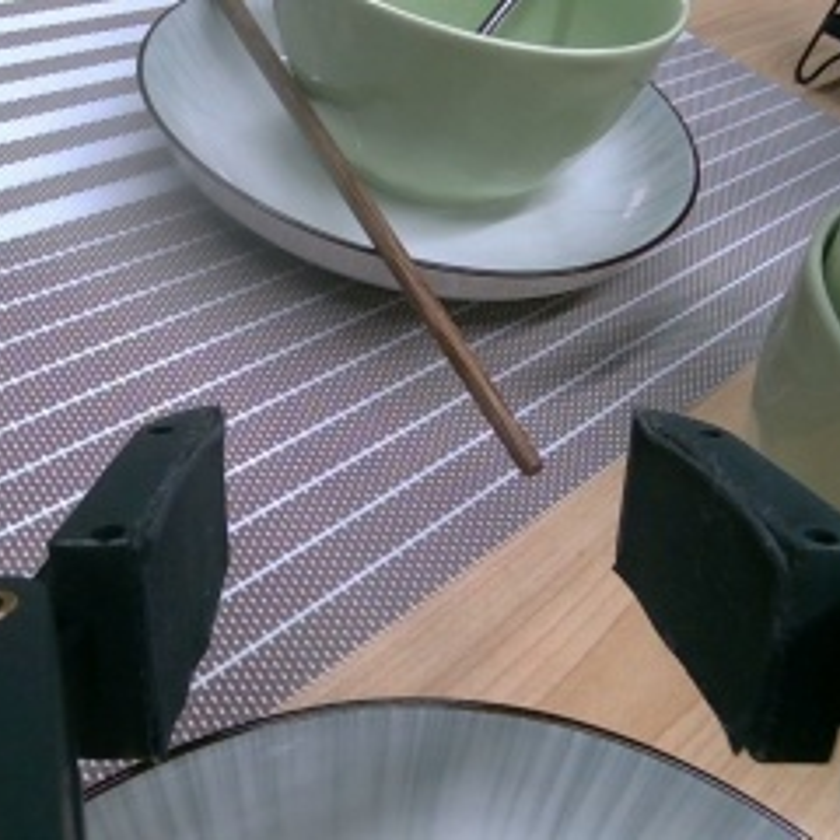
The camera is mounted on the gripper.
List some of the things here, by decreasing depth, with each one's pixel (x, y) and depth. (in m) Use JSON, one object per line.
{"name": "white plate", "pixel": [222, 120], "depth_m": 0.255}
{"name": "light green bowl", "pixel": [428, 106], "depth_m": 0.196}
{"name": "white plate", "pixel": [376, 768], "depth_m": 0.113}

